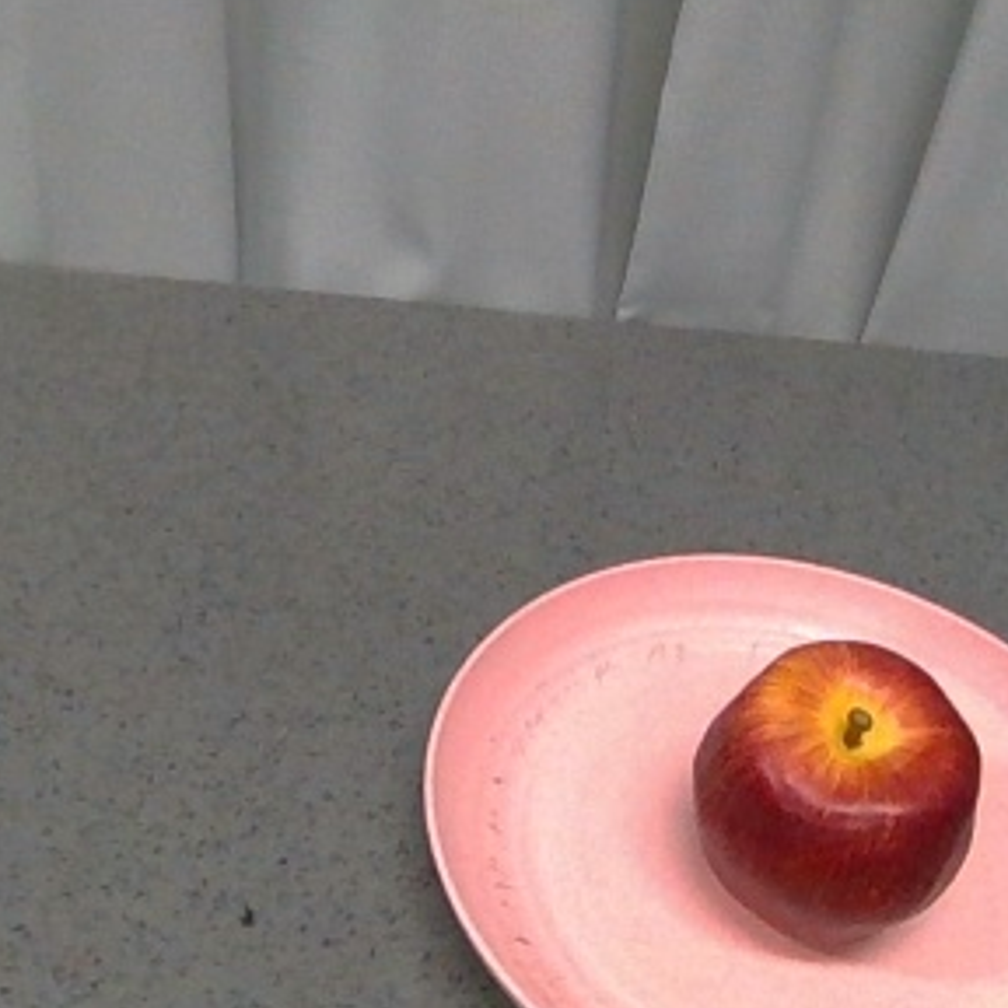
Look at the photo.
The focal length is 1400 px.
> Where should a text box go to avoid covering the apple, right or left? Answer in JSON.
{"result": "left"}
> Does hugging the left side of the frame give less or more clearance from the apple than hugging the right side? Answer in JSON.
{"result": "more"}
